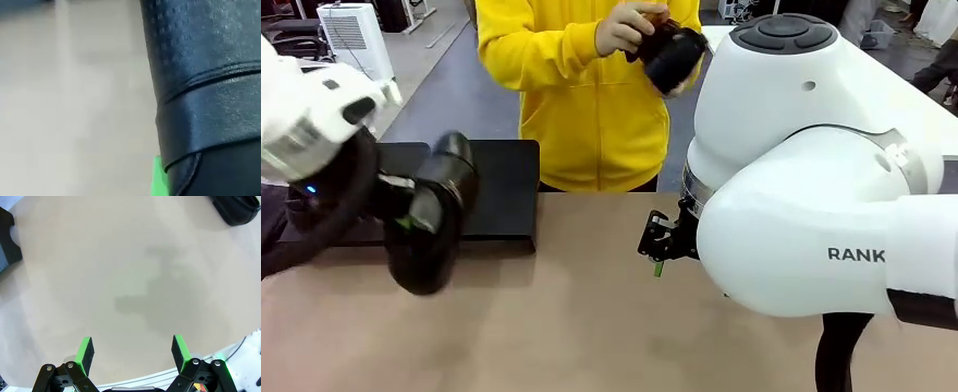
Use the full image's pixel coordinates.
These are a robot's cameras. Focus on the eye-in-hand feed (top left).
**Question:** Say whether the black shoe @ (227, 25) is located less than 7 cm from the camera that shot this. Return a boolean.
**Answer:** False

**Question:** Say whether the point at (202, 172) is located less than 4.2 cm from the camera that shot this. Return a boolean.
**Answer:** False

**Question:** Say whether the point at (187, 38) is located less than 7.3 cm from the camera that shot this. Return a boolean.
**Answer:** False

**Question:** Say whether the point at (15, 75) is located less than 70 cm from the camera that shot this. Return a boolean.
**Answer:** True

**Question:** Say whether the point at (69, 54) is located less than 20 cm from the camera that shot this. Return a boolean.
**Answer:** False

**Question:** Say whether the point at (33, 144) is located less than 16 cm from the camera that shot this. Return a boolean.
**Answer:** False

